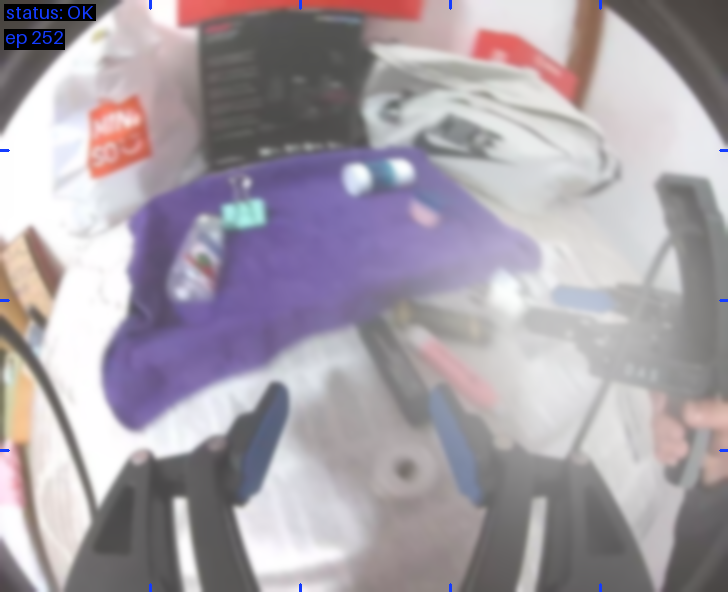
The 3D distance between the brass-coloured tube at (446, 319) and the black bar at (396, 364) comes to 0.06 metres.
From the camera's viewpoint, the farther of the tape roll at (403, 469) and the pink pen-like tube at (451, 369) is the pink pen-like tube.
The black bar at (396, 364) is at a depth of 0.17 metres.
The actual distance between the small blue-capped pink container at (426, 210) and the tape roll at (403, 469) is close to 0.22 metres.
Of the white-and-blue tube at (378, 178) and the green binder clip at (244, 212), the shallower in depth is the green binder clip.
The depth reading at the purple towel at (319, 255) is 0.23 metres.
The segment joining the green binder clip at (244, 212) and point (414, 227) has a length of 0.17 metres.
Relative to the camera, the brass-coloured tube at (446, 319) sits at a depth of 0.20 metres.
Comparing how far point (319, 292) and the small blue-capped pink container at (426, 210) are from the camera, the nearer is point (319, 292).
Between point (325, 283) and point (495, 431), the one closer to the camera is point (495, 431).
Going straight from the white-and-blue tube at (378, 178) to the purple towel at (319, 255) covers 0.12 metres.
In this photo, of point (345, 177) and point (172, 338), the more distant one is point (345, 177).
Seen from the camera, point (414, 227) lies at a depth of 0.26 metres.
